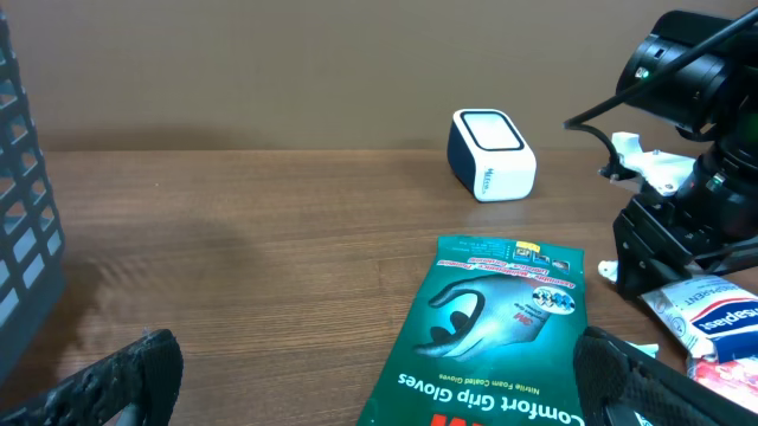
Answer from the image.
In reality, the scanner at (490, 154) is 11.6 cm wide.
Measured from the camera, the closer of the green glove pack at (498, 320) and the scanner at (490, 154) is the green glove pack.
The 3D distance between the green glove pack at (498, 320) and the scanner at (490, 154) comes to 25.0 cm.
